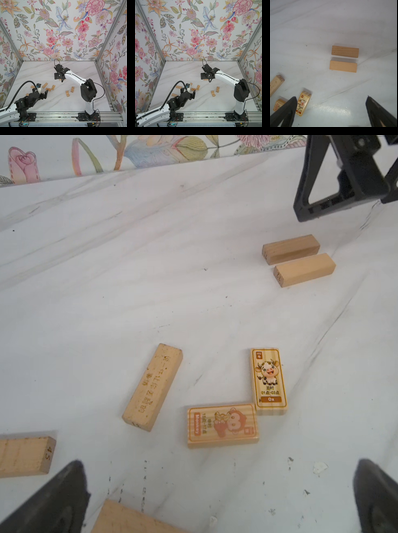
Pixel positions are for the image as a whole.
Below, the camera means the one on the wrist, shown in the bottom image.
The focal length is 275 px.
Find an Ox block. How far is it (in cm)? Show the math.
Pixel: (270, 381)
Opposite edges: (265, 348), (271, 409)
Size in the image = √((271 - 265)² + (409 - 348)²) = 61 px
Actual size ≈ 5.7 cm
Distance = focal length × actual size / size in the image = 275 × 5.7 / 61 = 25.7 cm
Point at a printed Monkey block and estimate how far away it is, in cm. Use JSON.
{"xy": [222, 424], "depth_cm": 23.4}
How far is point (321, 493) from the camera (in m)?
0.219
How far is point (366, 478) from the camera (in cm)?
8.7
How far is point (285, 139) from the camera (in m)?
0.617
